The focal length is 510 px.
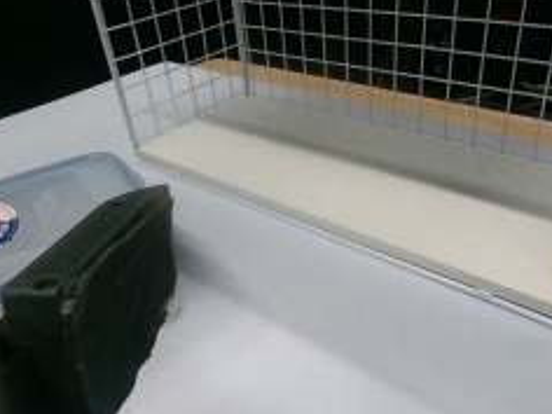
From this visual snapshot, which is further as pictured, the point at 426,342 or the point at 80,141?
the point at 80,141

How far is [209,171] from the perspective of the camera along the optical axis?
435mm

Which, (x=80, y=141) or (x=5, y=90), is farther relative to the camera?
(x=5, y=90)

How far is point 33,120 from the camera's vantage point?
0.60 m

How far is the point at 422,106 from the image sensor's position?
515 mm

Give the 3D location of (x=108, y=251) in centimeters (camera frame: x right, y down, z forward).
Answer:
(-2.4, 0.6, 7.6)

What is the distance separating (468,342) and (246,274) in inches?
5.67

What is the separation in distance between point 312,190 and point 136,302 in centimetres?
31.5

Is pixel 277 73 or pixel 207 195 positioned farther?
pixel 277 73

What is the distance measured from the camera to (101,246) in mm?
77

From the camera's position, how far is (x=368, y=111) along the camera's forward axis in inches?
20.31

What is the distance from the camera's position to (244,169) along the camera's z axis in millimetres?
434

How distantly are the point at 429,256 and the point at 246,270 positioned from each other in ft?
0.39

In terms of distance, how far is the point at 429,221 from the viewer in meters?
0.34

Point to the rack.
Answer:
(412, 52)

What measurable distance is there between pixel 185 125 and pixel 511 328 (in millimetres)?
384

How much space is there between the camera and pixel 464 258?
0.31 meters

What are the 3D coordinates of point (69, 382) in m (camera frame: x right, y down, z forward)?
(-0.027, 0.023, 0.070)
